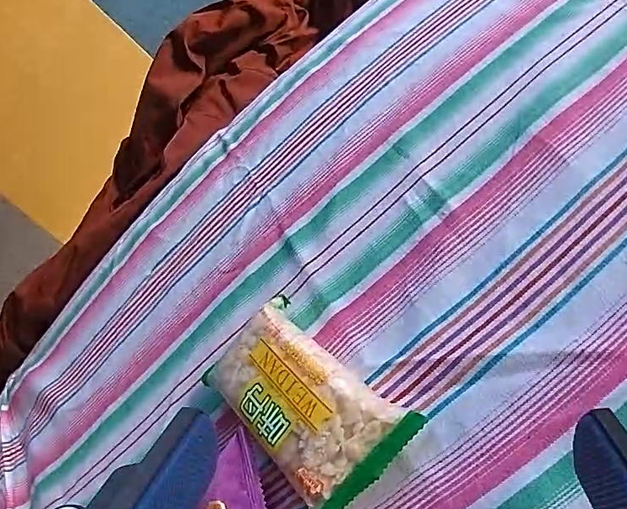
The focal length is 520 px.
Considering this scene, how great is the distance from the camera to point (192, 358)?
29.2 cm

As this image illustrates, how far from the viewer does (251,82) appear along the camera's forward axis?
500 mm

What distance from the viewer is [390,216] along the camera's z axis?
0.251 m

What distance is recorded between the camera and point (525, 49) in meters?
0.250

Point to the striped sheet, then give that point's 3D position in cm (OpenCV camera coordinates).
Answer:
(574,228), at (10.4, -1.1, 18.8)

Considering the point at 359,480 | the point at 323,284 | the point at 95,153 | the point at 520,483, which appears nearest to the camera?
the point at 520,483

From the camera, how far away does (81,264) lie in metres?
0.438

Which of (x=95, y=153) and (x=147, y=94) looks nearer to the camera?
(x=147, y=94)

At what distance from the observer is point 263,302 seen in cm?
27.6

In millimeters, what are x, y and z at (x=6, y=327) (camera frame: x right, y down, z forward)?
(-315, 70, 454)

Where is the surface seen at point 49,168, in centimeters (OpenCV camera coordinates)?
(-48.8, -15.6, 84.9)

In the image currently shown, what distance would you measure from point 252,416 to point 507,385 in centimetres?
10.9

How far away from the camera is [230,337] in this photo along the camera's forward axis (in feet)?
0.919

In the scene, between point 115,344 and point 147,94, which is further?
point 147,94

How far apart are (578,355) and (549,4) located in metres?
0.212

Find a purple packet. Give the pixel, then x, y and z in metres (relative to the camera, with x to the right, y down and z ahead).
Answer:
(242, 489), at (-0.033, 0.099, 0.204)

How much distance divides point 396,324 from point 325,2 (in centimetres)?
43.2

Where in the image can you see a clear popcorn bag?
(309,417)

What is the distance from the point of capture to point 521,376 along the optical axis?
0.174m

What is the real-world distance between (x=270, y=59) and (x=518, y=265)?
41.1 cm
